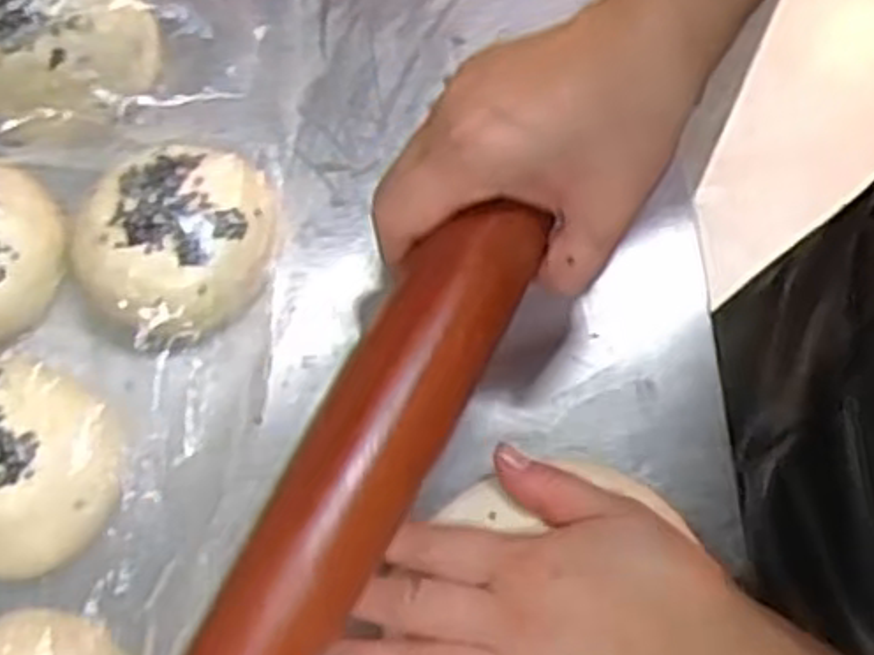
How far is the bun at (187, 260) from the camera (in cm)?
44.7
